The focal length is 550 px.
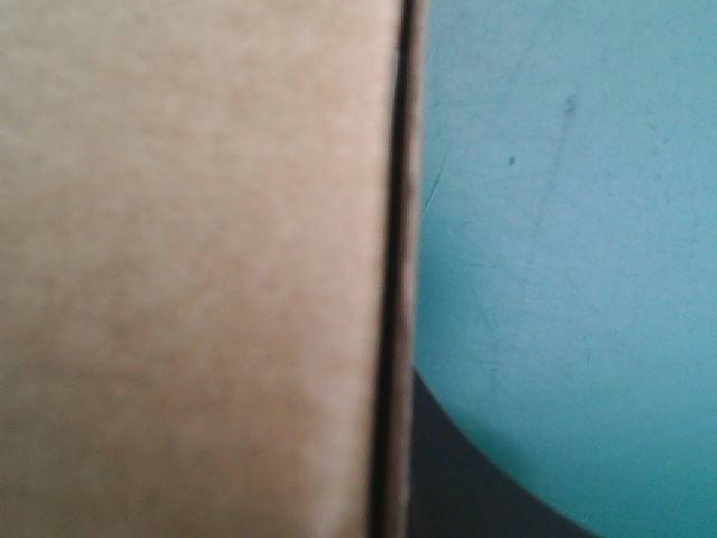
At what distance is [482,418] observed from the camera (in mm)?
278

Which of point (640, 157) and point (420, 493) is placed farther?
point (640, 157)

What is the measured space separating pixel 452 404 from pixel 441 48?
6.93 inches

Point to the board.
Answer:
(192,270)

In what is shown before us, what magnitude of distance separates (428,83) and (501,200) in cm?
6.8

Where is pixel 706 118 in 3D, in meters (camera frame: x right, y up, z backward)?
(0.164, 0.058, -0.262)

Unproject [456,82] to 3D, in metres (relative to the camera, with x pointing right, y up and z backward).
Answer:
(0.049, 0.078, -0.272)

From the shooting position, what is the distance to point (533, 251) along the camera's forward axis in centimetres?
27.2

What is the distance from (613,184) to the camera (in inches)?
10.52

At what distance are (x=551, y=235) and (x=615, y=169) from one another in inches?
1.69

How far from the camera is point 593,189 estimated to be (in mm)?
268

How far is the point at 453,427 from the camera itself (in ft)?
0.29

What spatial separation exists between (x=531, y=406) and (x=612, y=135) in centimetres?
13.7

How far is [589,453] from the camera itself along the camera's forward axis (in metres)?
0.27

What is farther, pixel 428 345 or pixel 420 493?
pixel 428 345

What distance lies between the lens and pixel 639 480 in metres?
0.27

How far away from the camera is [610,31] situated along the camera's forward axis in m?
0.27
